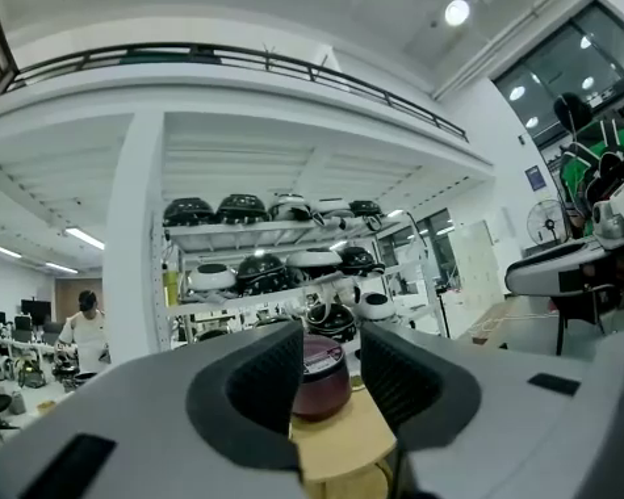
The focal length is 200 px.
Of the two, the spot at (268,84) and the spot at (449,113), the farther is the spot at (449,113).
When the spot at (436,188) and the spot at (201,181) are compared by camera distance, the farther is the spot at (436,188).
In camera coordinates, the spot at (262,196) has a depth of 9.4 feet.
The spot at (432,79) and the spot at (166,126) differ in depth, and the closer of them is the spot at (166,126).
